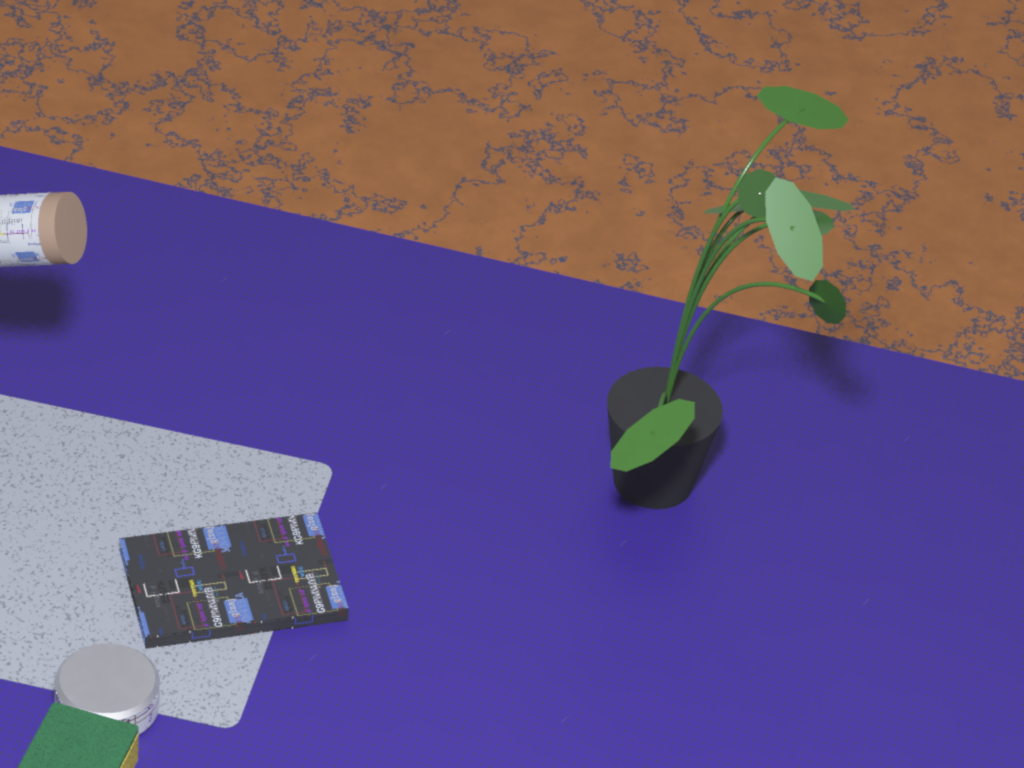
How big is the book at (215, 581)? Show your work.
Actual span ≈ 17.4 cm
Edge pixels: (131, 593), (333, 565)
Span in the image = √((333 - 131)² + (593 - 565)²) = 204 px
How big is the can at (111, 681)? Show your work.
Actual span ≈ 8.7 cm
Edge pixels: (61, 663), (159, 699)
Span in the image = √((159 - 61)² + (699 - 663)²) = 104 px
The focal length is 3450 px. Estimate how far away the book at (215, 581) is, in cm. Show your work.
Depth = focal length × actual span / span in the image = 3450 × 17.4 / 204 = 294.3 cm
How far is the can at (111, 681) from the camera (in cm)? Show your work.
Depth = focal length × actual span / span in the image = 3450 × 8.7 / 104 = 288.6 cm
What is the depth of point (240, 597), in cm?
290.2
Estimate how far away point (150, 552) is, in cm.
293.3
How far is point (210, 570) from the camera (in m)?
2.92
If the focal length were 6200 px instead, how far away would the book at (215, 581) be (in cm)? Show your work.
Depth = focal length × actual span / span in the image = 6200 × 17.4 / 204 = 528.8 cm
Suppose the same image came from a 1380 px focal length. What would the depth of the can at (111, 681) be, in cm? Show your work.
Depth = focal length × actual span / span in the image = 1380 × 8.7 / 104 = 115.4 cm
